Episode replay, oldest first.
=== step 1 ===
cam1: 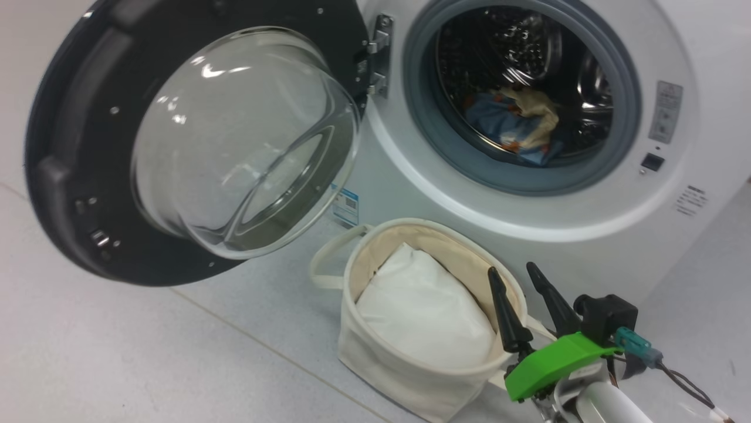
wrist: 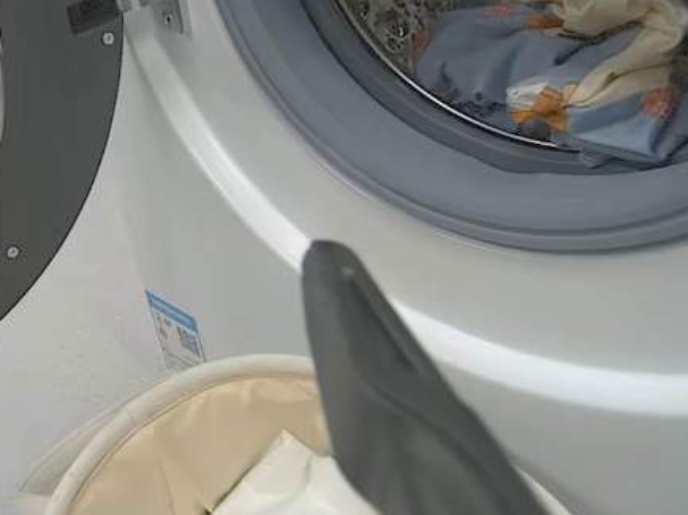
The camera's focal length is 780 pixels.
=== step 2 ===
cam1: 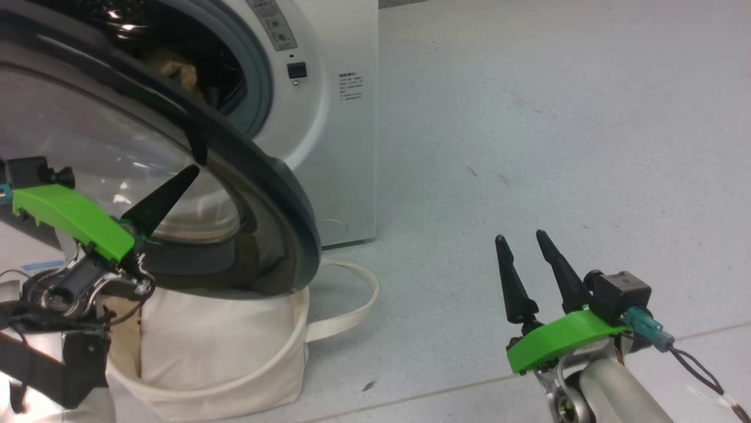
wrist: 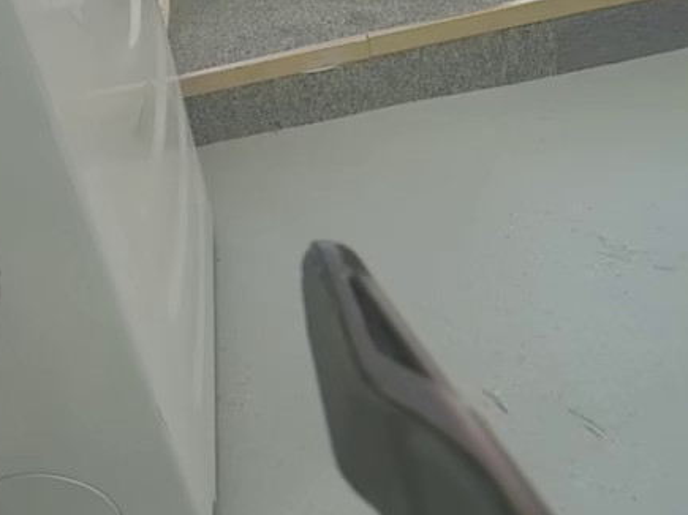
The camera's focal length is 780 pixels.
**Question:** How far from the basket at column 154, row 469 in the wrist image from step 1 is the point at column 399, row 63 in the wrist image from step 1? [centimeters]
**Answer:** Around 31.6 cm.

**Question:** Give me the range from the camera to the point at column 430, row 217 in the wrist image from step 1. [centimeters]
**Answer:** Around 46.8 cm.

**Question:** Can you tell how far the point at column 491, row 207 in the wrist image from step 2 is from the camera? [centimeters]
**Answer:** Around 95.6 cm.

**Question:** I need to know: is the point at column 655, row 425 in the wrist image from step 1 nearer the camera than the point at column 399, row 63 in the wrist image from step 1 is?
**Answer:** Yes.

